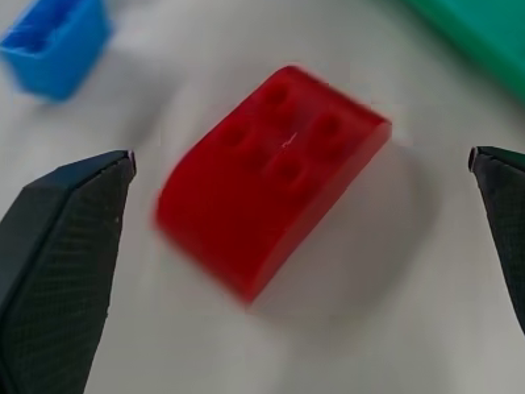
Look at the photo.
[request] How wide does the hand have to open to take the red block located at (253, 187) in cm?
[reply] 3.5 cm
[request] Tell me how long the red block located at (253, 187) is, end to end. Answer in cm.
[reply] 5.7 cm
[request] How far back from the lens is the red block located at (253, 187) in cm?
[reply] 12.4 cm
